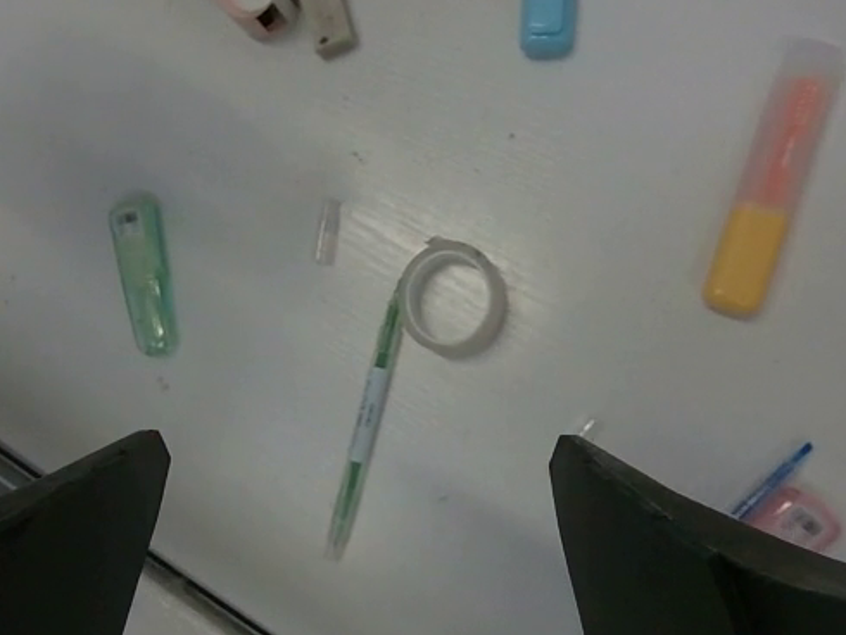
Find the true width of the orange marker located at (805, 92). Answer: 23 mm
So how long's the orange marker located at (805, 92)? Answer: 125 mm
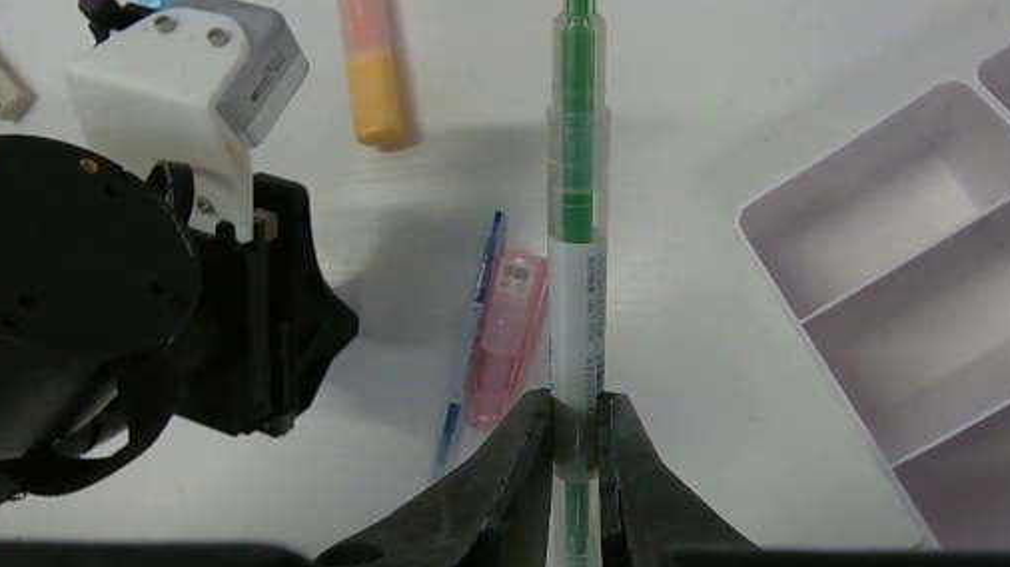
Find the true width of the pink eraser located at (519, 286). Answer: 25 mm
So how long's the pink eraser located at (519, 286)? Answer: 83 mm
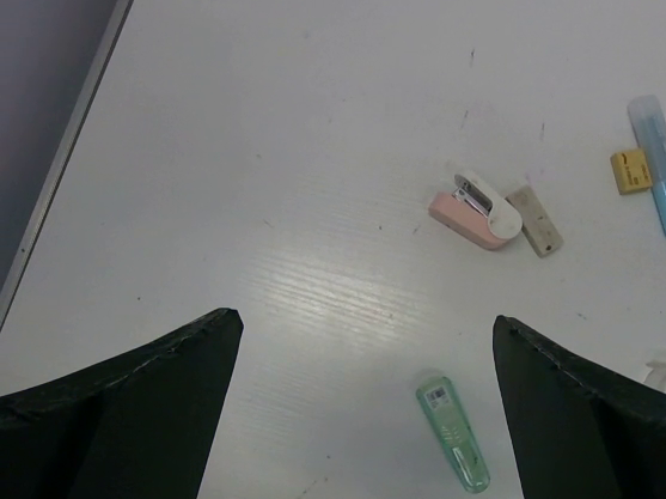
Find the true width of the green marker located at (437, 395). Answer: 24 mm
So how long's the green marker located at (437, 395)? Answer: 87 mm
